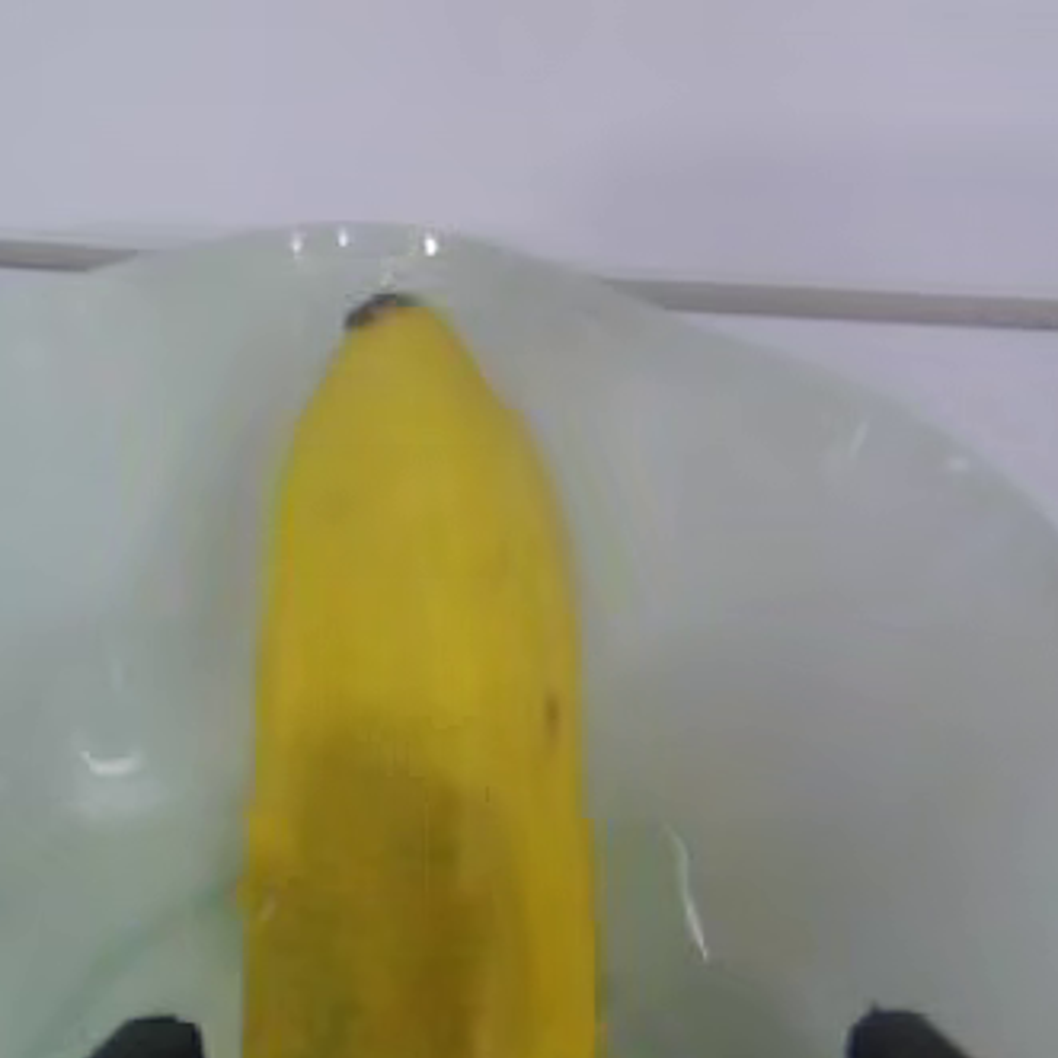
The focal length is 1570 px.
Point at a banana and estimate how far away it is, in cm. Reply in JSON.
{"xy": [420, 928], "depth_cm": 15.9}
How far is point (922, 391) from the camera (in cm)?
24.5
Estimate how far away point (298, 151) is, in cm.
23.7
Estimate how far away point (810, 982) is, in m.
0.209
